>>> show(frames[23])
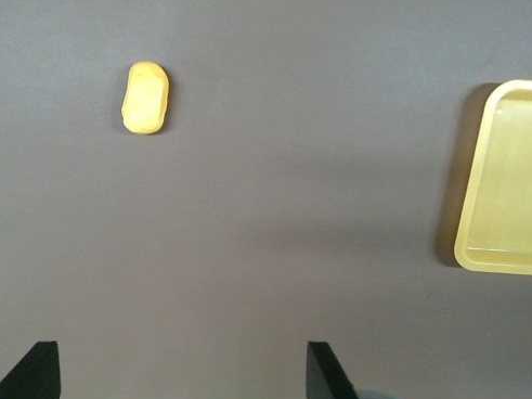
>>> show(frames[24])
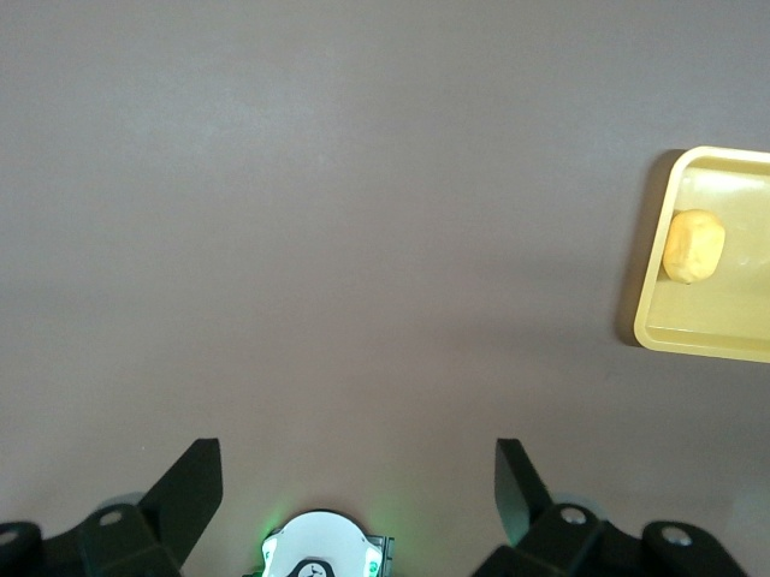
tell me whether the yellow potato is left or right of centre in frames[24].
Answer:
right
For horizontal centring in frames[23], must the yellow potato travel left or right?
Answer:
right
